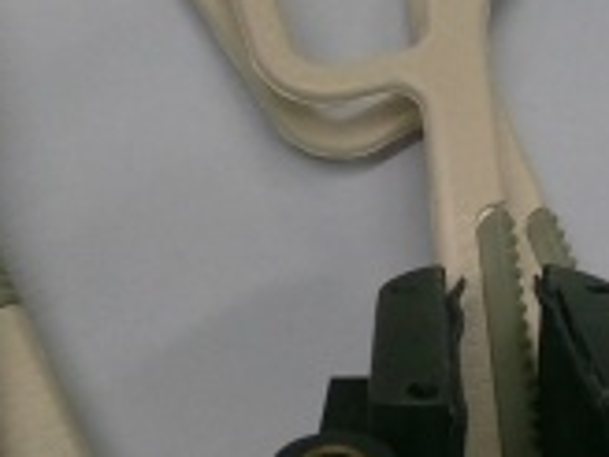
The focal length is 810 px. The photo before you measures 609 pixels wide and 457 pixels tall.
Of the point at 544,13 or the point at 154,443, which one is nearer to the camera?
the point at 154,443

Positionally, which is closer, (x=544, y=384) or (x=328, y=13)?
(x=544, y=384)

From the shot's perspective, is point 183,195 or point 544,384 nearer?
point 544,384

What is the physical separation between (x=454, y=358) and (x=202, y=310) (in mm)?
50

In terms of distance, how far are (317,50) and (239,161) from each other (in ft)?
0.073

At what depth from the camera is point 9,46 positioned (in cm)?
14.4

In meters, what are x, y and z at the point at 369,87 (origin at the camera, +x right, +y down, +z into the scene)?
(0.009, -0.019, 0.113)

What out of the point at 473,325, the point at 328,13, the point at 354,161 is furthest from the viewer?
the point at 328,13

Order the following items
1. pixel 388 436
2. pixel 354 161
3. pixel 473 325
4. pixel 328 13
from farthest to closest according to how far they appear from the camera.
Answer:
pixel 328 13
pixel 354 161
pixel 473 325
pixel 388 436

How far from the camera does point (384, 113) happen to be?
11.5cm

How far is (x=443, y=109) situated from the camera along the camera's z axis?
0.108 meters

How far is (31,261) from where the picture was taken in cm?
12.7

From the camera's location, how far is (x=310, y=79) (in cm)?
11.7

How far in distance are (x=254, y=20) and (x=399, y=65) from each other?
0.031 m

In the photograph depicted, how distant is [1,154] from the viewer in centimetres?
13.6

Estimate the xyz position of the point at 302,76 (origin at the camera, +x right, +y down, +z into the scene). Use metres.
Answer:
(0.000, -0.021, 0.117)

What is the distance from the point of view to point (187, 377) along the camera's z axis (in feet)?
0.390

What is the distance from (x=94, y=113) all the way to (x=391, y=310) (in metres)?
0.071

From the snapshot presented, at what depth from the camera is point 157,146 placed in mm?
134

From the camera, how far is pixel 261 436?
0.112 m

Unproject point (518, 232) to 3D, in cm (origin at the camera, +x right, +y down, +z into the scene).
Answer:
(2.8, 0.0, 10.2)

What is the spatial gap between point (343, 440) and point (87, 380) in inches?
2.36
